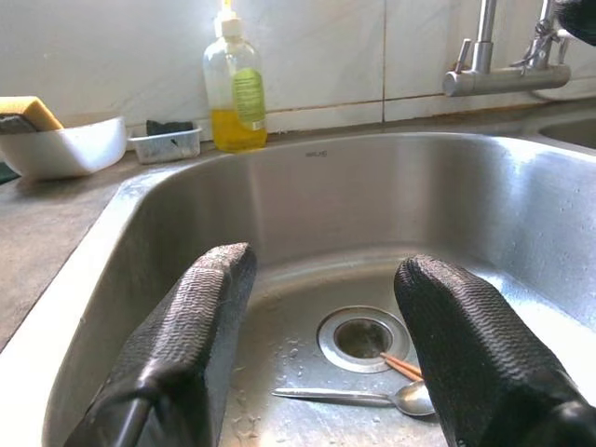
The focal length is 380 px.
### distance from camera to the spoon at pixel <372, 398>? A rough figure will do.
14 inches

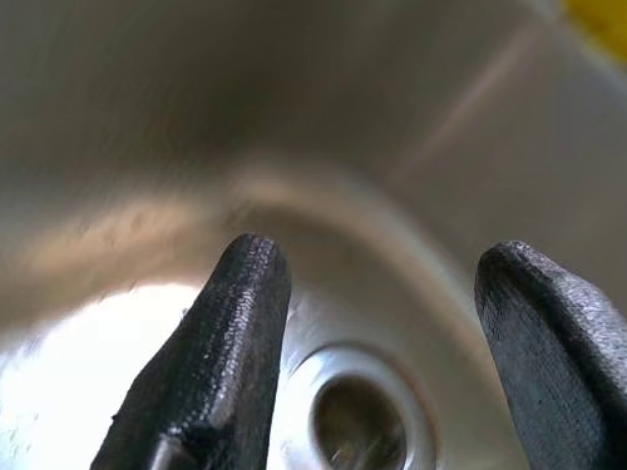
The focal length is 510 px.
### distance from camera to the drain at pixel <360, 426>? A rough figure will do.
12 inches

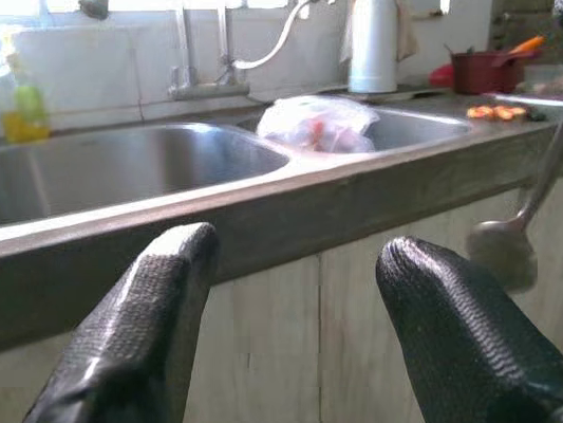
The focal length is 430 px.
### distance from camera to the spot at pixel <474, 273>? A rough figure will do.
3 inches

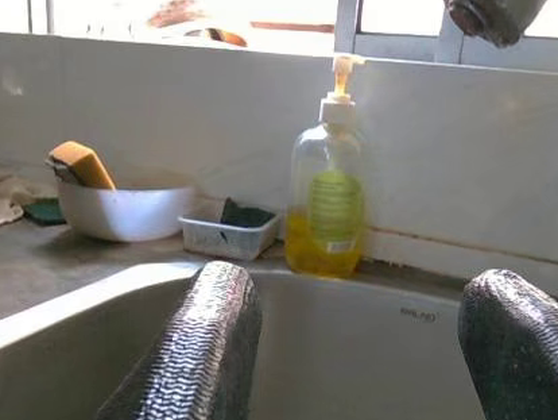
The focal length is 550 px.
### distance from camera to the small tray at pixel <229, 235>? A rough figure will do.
19 inches

